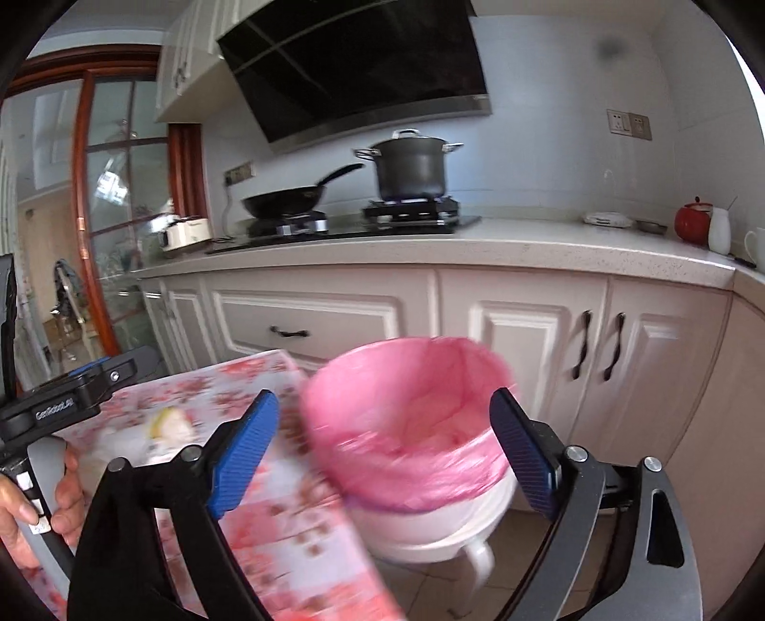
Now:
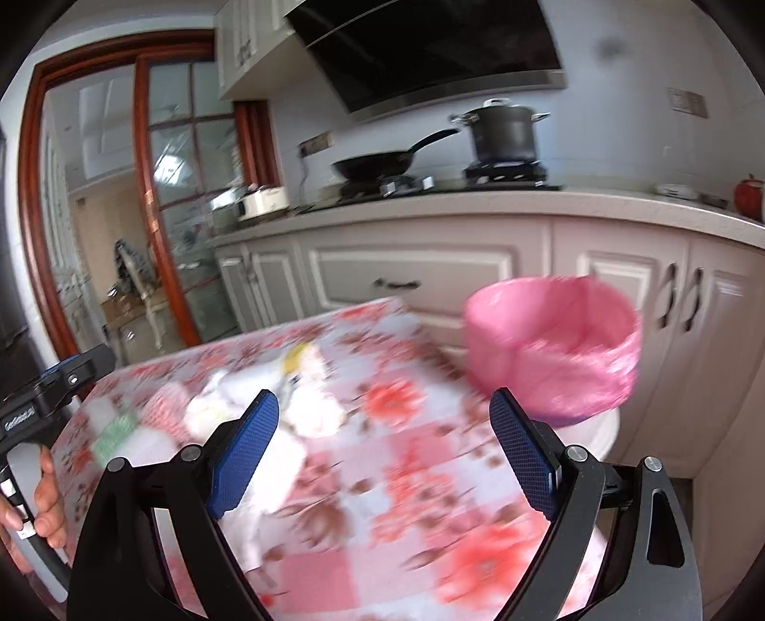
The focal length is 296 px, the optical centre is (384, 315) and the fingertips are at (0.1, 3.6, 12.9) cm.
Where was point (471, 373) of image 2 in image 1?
[316, 451]
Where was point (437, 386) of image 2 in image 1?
[283, 461]
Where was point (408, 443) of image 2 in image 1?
[243, 518]
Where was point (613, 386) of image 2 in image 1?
[463, 483]
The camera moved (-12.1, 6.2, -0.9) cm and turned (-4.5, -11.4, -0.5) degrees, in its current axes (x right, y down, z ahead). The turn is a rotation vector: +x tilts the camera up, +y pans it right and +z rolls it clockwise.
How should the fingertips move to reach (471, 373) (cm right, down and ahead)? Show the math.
Same point in image 1: (316, 451)
Lens distortion: too large to triangulate
Estimated depth ≈ 34.1 cm
Right of the camera ≈ 10.5 cm
Down from the camera ≈ 7.0 cm
From the fingertips = (right, down, depth) − fingertips = (10.5, 7.0, 34.1) − (0.1, 3.6, 12.9) = (10.4, 3.4, 21.2) cm
Would closing now pinch that exact spot? no
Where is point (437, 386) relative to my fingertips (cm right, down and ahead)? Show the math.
Same point in image 1: (283, 461)
Lens distortion: too large to triangulate
Estimated depth ≈ 34.4 cm
Right of the camera ≈ 6.4 cm
Down from the camera ≈ 8.5 cm
From the fingertips = (right, down, depth) − fingertips = (6.4, 8.5, 34.4) − (0.1, 3.6, 12.9) = (6.3, 4.9, 21.5) cm
Would closing now pinch that exact spot? no
